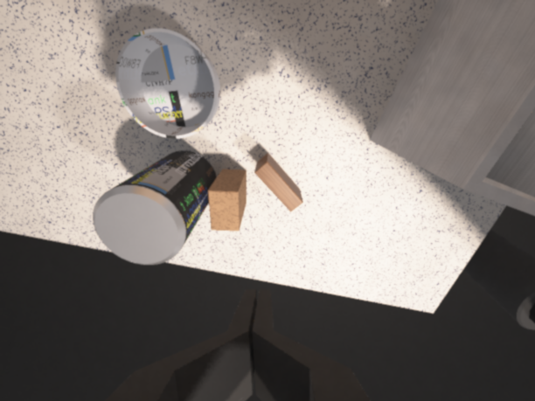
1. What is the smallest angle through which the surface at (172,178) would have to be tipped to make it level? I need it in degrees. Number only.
90
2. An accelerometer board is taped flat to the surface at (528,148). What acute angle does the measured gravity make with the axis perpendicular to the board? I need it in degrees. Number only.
90
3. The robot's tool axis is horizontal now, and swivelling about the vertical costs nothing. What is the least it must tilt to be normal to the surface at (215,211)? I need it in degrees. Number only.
90
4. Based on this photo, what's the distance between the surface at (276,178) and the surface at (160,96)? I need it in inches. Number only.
5.5
